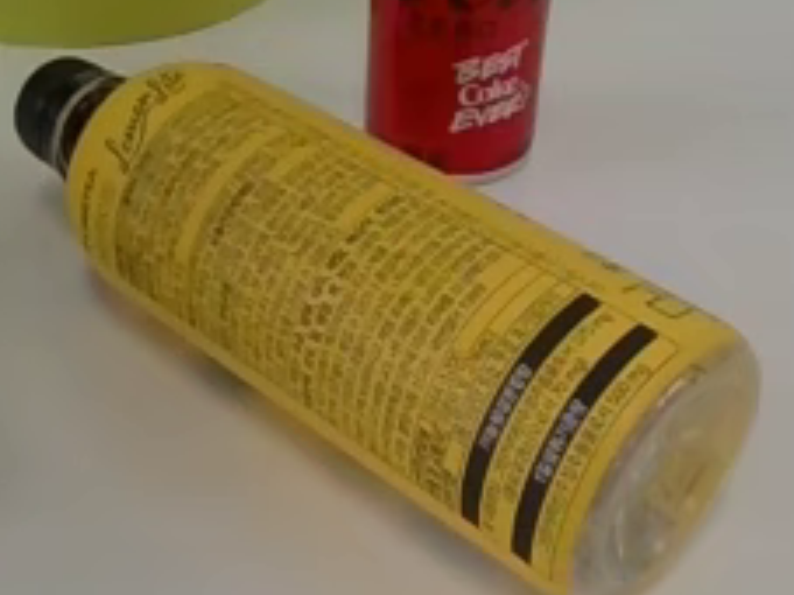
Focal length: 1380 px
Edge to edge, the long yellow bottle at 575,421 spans 5.9 cm.
